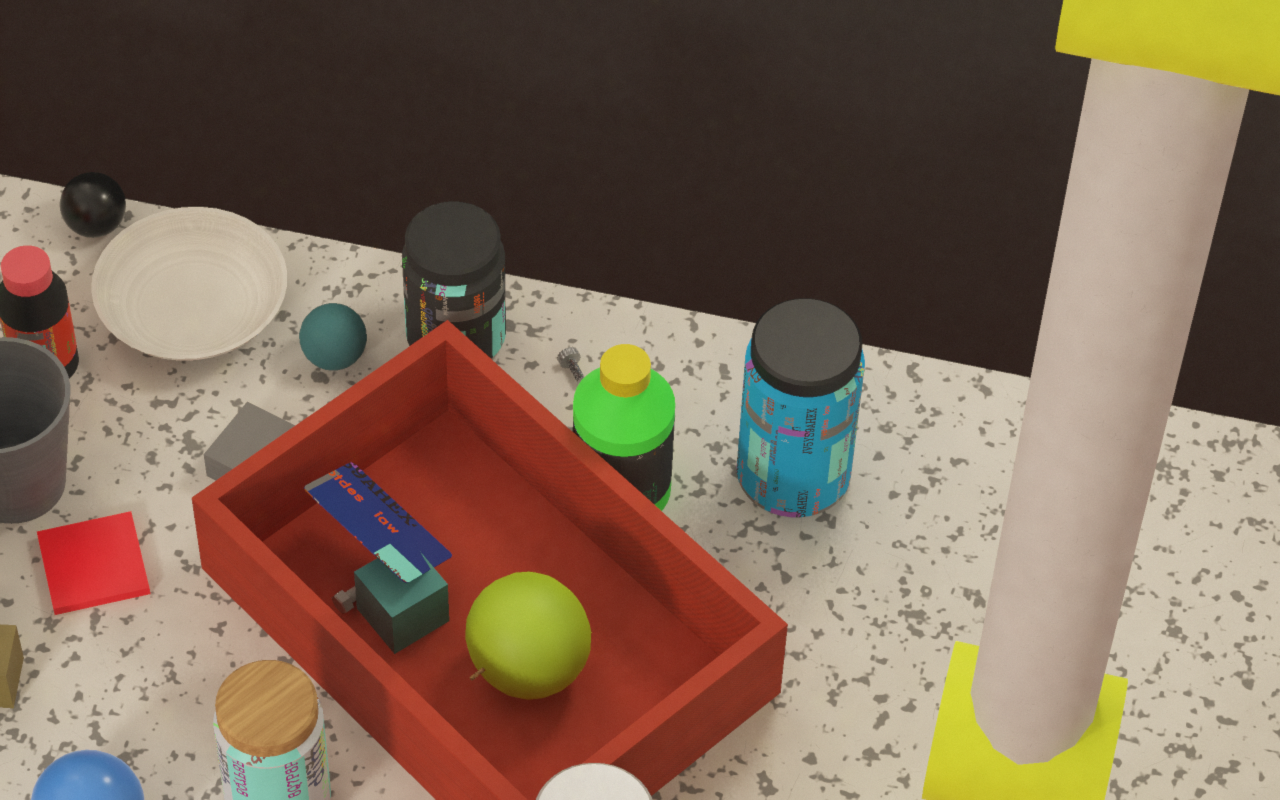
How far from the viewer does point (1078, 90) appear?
2.278 meters

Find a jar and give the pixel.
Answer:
(800, 407)

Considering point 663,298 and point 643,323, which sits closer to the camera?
point 643,323

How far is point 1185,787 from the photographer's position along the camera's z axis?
1.972 metres

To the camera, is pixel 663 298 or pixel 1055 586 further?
pixel 663 298

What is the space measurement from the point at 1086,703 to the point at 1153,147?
0.424m

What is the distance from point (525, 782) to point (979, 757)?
33.9 centimetres

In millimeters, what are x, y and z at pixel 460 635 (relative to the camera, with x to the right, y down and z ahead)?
(-108, 141, 2021)

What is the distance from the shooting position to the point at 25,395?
2066 mm

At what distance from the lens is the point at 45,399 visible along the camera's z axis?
2.060m

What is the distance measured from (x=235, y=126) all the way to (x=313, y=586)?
1.913 feet

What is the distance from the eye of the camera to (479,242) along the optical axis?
207.7 cm

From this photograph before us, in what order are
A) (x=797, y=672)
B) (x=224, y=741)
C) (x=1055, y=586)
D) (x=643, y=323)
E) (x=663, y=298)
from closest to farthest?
(x=1055, y=586) → (x=224, y=741) → (x=797, y=672) → (x=643, y=323) → (x=663, y=298)

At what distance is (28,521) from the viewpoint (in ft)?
6.782

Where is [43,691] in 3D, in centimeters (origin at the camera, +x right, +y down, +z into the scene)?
(-35.3, 17.3, 199.4)

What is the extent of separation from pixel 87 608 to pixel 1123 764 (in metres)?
0.626

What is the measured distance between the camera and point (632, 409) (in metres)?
1.998

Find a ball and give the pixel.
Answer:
(333, 336)

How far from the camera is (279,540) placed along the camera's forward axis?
2.059 metres
